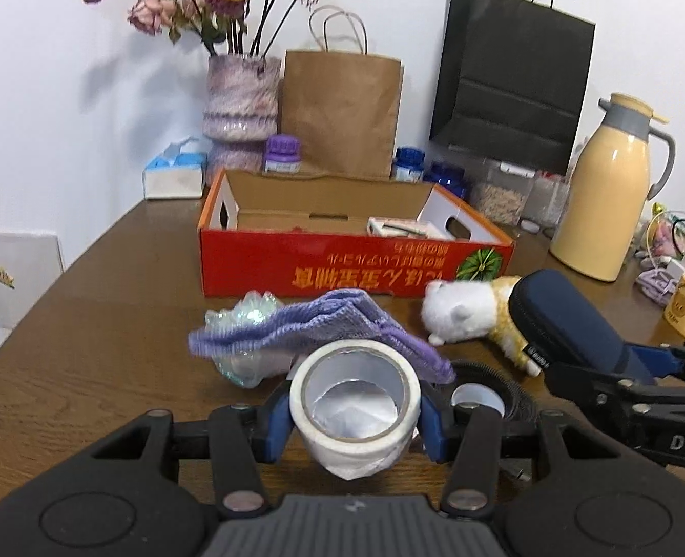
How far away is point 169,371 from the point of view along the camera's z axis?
264mm

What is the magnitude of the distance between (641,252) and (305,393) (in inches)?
37.09

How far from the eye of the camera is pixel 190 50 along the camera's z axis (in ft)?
2.005

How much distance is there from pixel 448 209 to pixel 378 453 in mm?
474

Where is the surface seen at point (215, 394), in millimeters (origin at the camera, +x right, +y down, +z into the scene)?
(-91, 81, 252)

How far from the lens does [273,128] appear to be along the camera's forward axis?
624 mm

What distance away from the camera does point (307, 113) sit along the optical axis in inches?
24.89

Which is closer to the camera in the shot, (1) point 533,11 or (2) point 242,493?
(2) point 242,493

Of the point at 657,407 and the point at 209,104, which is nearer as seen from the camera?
the point at 657,407

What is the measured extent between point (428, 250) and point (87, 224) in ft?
2.642

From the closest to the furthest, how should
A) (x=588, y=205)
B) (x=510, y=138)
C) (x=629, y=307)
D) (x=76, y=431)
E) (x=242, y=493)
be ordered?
(x=242, y=493)
(x=76, y=431)
(x=629, y=307)
(x=588, y=205)
(x=510, y=138)

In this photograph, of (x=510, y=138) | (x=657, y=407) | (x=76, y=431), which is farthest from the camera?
(x=510, y=138)

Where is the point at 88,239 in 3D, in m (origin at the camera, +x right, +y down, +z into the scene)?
(-0.619, -0.101, 0.782)

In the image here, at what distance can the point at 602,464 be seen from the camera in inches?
2.28

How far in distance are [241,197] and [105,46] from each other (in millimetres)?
513

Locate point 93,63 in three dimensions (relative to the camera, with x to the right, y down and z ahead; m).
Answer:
(-0.532, -0.461, 0.589)

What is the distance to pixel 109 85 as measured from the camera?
2.035 feet

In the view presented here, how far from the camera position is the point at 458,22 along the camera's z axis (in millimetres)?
556

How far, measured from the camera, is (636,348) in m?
0.182

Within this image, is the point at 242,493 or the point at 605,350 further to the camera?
the point at 605,350

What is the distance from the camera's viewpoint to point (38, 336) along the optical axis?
26.3cm

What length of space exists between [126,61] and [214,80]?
0.895 ft

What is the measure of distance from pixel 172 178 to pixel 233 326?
0.455 m
